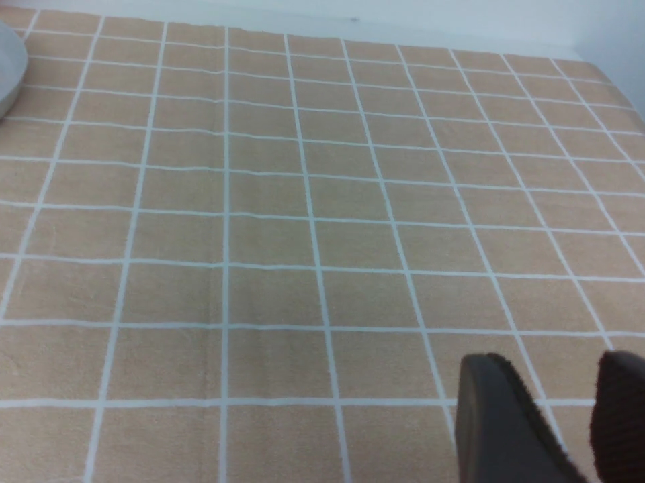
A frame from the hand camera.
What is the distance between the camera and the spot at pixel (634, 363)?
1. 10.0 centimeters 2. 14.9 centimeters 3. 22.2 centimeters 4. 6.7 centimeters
1
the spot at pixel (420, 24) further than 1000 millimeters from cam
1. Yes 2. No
2
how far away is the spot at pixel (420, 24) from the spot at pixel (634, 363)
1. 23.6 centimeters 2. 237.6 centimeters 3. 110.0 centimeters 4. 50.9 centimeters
4
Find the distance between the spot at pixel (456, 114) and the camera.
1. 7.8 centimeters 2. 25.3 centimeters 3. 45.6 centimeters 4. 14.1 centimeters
3
